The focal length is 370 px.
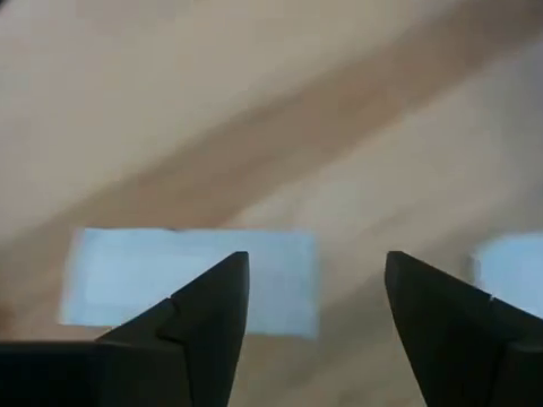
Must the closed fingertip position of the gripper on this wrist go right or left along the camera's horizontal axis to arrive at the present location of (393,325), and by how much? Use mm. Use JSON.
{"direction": "right", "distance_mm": 25}

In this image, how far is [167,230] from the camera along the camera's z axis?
0.134m

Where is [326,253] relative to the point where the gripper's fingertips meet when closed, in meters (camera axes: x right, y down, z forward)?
(0.004, -0.003, 0.017)

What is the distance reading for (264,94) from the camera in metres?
0.141

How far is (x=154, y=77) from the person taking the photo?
0.489 ft

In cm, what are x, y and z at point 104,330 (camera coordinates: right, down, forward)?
(-5.9, 4.5, 13.0)

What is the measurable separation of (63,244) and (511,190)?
0.162 m

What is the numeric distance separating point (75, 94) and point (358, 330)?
0.143m

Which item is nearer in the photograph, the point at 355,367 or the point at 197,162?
the point at 355,367

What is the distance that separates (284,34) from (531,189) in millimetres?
107

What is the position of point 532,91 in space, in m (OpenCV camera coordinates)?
(0.094, -0.040, 0.127)

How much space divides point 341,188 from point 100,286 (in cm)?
9.4

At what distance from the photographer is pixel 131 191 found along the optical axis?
139 millimetres

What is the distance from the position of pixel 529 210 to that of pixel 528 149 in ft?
0.071

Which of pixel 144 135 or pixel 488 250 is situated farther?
pixel 144 135

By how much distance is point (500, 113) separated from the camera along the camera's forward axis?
0.126 m

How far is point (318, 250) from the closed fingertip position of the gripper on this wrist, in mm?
18

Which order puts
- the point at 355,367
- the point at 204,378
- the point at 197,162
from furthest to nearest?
the point at 197,162
the point at 355,367
the point at 204,378

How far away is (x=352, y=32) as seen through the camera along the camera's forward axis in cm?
14.2

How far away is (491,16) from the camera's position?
0.445 ft

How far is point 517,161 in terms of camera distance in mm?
122

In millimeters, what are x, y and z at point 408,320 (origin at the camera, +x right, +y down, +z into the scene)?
(34, 29, 89)

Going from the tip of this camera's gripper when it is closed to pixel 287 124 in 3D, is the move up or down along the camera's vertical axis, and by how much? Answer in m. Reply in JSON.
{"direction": "up", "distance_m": 0.049}

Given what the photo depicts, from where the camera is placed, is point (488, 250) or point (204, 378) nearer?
point (204, 378)

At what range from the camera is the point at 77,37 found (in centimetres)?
15.9

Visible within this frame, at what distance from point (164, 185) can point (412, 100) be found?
0.097 m

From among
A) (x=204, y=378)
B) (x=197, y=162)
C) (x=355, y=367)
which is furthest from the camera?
(x=197, y=162)
